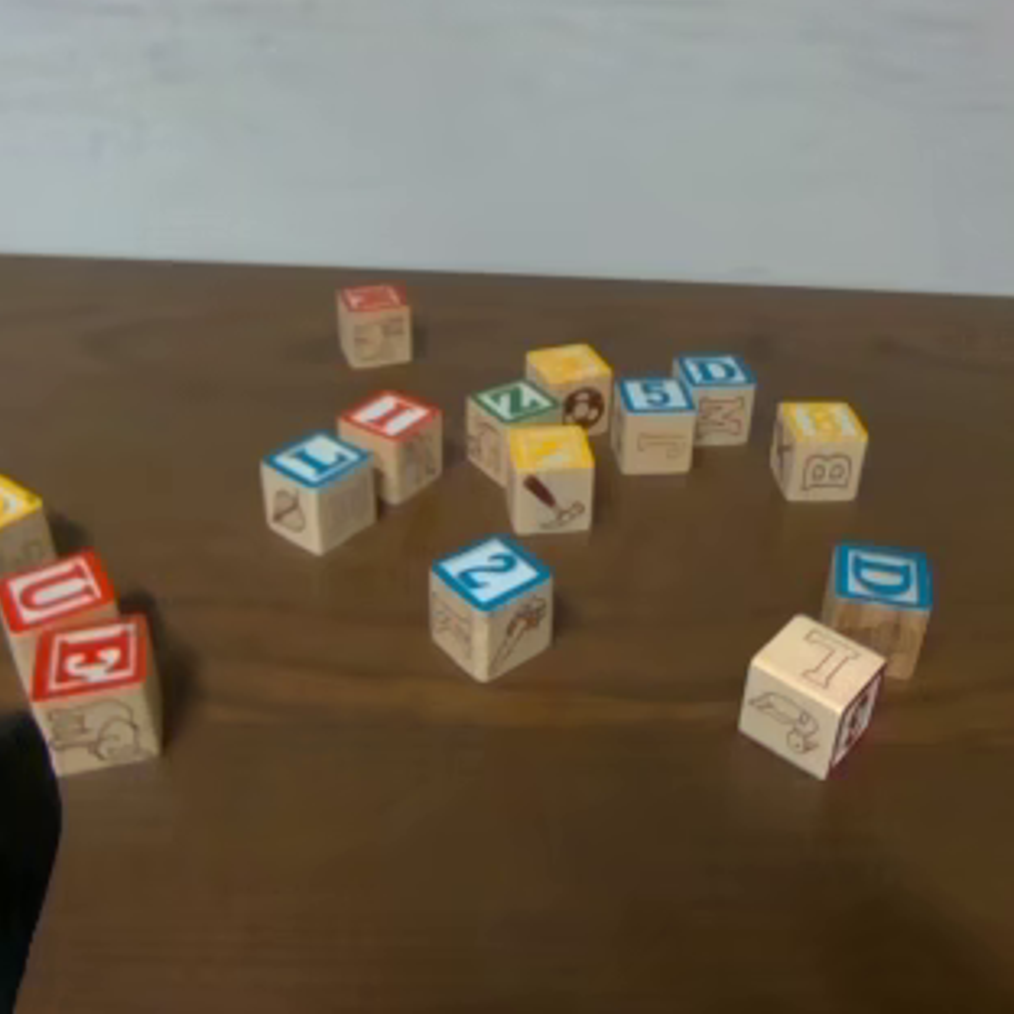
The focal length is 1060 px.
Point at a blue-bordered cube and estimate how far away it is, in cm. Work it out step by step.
Position in the image: (882, 580)
Edge pixels: (828, 597), (926, 618)
Size in pixels = sqrt((926 - 828)^2 + (618 - 597)^2) = 100 px
Actual size ≈ 3.2 cm
Depth = focal length * actual size / size in pixels = 1060 * 3.2 / 100 = 33.9 cm
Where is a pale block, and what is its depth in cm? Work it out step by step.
Position in the image: (823, 440)
Edge pixels: (771, 451), (866, 451)
Size in pixels = 866 - 771 = 95 px
Actual size ≈ 3.8 cm
Depth = focal length * actual size / size in pixels = 1060 * 3.8 / 95 = 42.4 cm
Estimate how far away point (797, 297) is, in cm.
61.2
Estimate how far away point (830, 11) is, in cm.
54.9
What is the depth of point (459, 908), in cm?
27.1
